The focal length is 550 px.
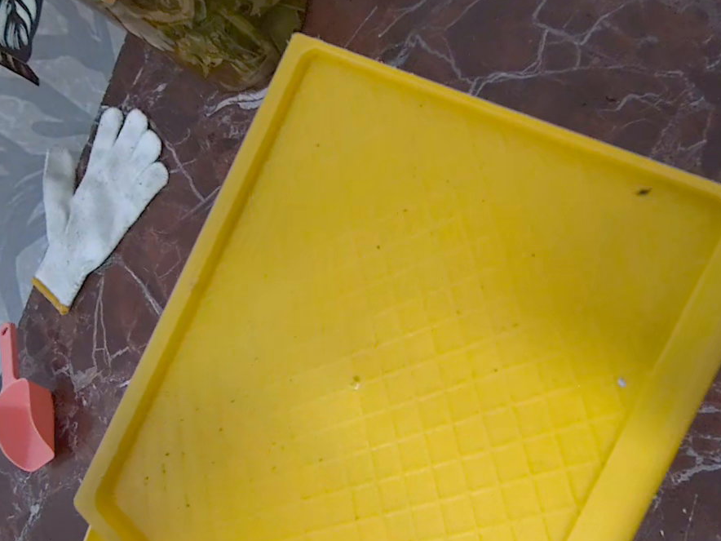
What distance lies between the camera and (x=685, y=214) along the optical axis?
0.144 meters

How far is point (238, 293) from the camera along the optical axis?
220 millimetres

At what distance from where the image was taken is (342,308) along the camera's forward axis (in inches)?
7.69

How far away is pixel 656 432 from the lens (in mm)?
134

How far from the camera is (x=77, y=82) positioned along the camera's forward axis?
72.5cm

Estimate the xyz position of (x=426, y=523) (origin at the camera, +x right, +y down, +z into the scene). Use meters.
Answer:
(0.021, 0.073, 0.164)

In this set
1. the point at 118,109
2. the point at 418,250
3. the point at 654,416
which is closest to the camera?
the point at 654,416

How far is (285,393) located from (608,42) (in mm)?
346

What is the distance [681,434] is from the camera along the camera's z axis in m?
0.133

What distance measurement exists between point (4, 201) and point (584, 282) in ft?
2.371

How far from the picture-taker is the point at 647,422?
13.6cm

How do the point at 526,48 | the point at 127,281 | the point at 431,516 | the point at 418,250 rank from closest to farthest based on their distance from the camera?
the point at 431,516, the point at 418,250, the point at 526,48, the point at 127,281

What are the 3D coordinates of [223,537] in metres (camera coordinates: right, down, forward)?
(-0.048, 0.090, 0.201)

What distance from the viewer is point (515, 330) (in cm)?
16.2

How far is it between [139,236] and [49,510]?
0.273m

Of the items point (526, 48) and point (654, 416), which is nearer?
point (654, 416)

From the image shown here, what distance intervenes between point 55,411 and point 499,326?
1.909 ft

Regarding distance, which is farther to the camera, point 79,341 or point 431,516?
point 79,341

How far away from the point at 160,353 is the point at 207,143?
387 mm

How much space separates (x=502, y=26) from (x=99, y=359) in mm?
485

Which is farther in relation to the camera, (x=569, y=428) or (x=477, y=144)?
(x=477, y=144)

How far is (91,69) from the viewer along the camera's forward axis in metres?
0.733

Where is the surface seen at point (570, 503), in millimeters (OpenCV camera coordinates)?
(59, 61, 144)
